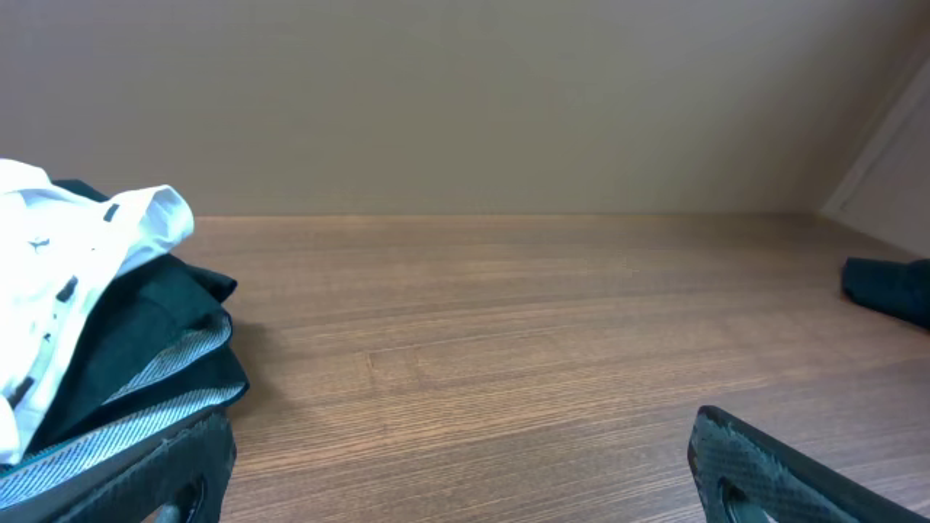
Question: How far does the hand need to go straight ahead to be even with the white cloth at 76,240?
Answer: around 156 mm

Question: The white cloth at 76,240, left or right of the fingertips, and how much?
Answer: left by 207 mm

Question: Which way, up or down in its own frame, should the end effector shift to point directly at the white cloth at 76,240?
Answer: down

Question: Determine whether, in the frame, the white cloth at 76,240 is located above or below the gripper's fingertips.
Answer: above

